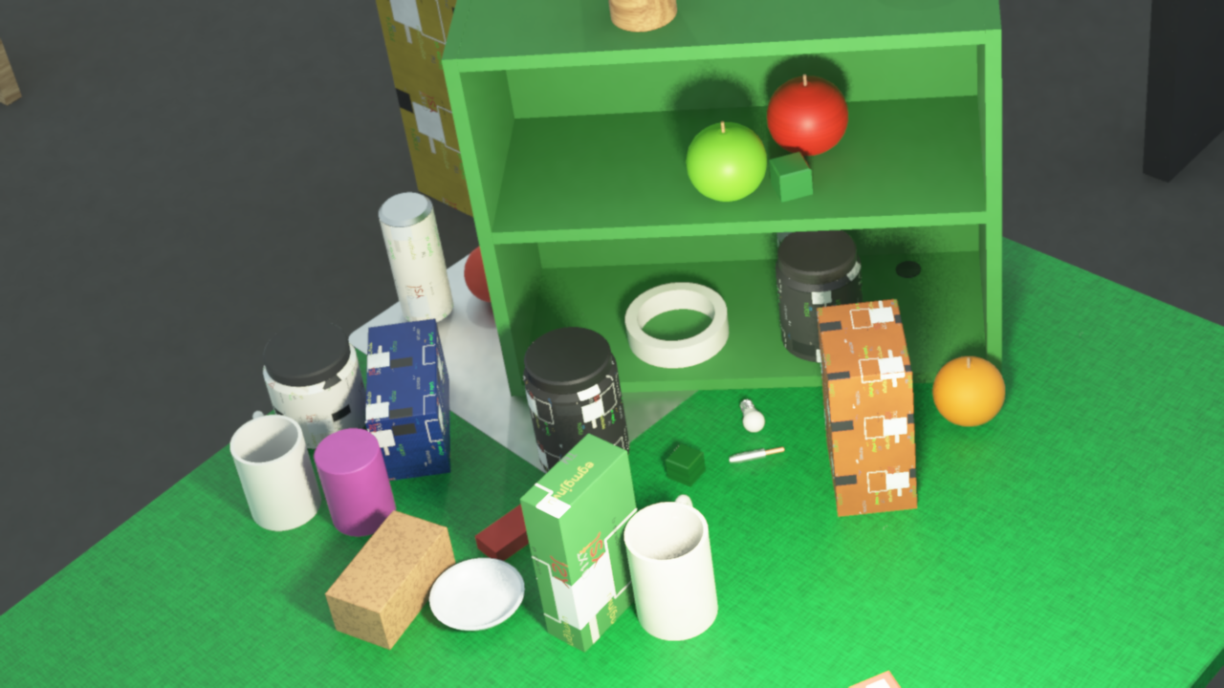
Q: how far is the plug located at <753, 455> from the box located at <390, 579> in real life
(in centimeters) Number only.
A: 35
Q: Can you estimate how far the can located at <416, 257> is from the surface at <875, 161> in centimeters? Number only.
A: 46
Q: I'd like the distance from the camera to the box located at <390, 579>. (in centimeters) Number only.
A: 182
Q: What distance is the can located at <416, 257> from the camera at in centimeters? Number only.
A: 208
Q: does the plug located at <753, 455> exceed 400 centimeters in distance from the camera
Write 1 for yes and 0 for no.
A: 0
Q: I want to know how far the coin located at <907, 268> is from the camera. (in centimeters) Number only.
A: 210
Q: depth from camera for the surface at <969, 306>
(in centimeters) Number only.
A: 205
Q: Between the surface at <689, 312> and the surface at <743, 16>, which is further from where the shot was taken?
A: surface at <689, 312>
